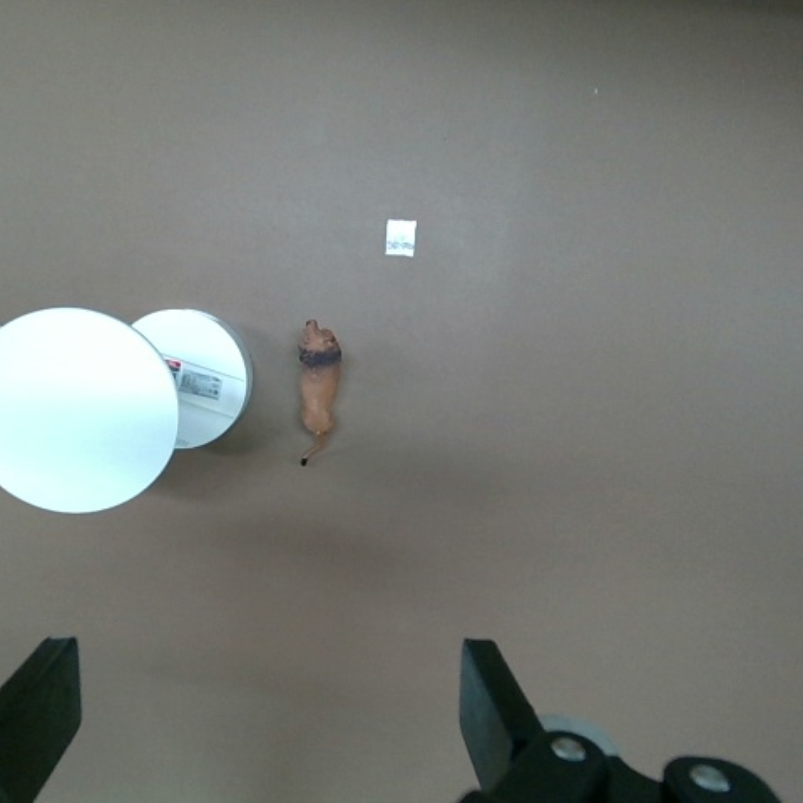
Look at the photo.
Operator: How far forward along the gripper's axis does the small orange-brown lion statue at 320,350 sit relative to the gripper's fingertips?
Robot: around 355 millimeters
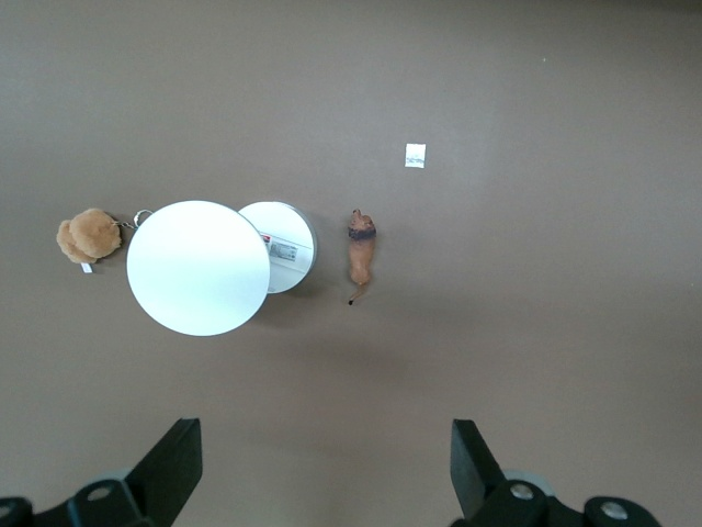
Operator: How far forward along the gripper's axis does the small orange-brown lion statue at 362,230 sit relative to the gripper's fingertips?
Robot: around 350 millimeters
